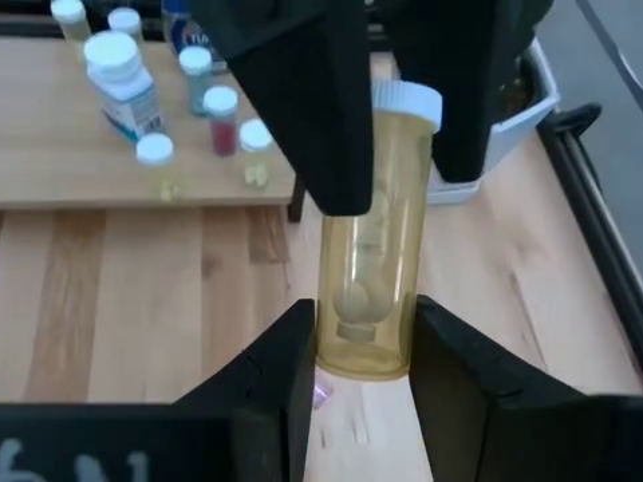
Q: Report the depth value at the pale amber bottle at column 373, row 255.
A: 7 centimetres B: 9 centimetres
A: B
Q: From the camera, how far is the point at column 190, row 380?
A: 35 centimetres B: 72 centimetres
A: A
Q: How far do you reckon the pale amber bottle at column 373, row 255 is from the point at column 227, row 451?
A: 1 centimetre B: 3 centimetres C: 6 centimetres D: 13 centimetres
A: C
Q: How far is the point at column 438, row 413 to the point at column 252, row 378?
A: 6 centimetres B: 10 centimetres C: 2 centimetres D: 4 centimetres
A: D
Q: does the point at column 227, row 451 sit closer to the lens than the point at column 210, row 315 does
A: Yes B: No
A: A
Q: Which is the closer of the two, the point at column 290, row 295 or the point at column 438, row 413?
A: the point at column 438, row 413 B: the point at column 290, row 295
A: A
Q: Estimate how far from the lens the point at column 252, row 378 is.
A: 7 centimetres B: 3 centimetres C: 12 centimetres D: 23 centimetres
A: A
Q: What depth does the camera see the point at column 630, row 299 at?
A: 10 centimetres B: 20 centimetres C: 5 centimetres D: 42 centimetres
A: D
